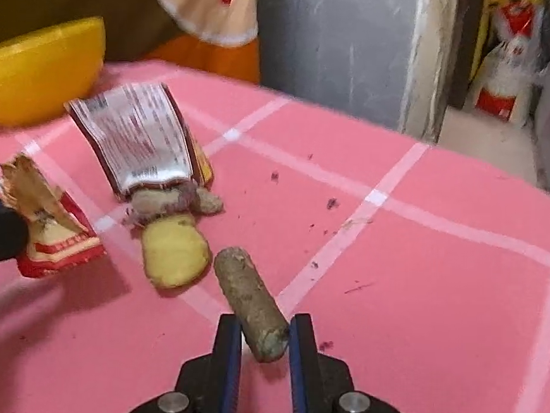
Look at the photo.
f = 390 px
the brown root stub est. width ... 1.2 centimetres
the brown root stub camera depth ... 11.4 centimetres
